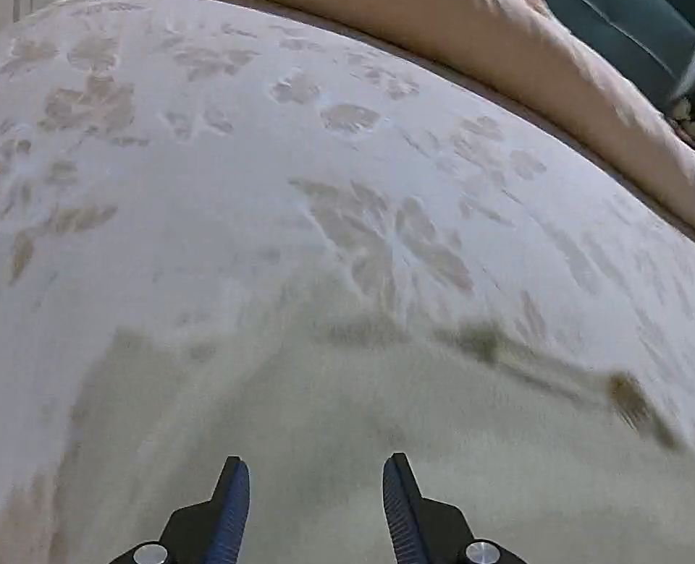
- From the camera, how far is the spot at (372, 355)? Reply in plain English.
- That's 25.2 cm.
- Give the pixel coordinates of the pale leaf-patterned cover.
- (242, 162)
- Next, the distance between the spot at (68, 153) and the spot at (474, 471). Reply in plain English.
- About 34.0 cm, straight-line.
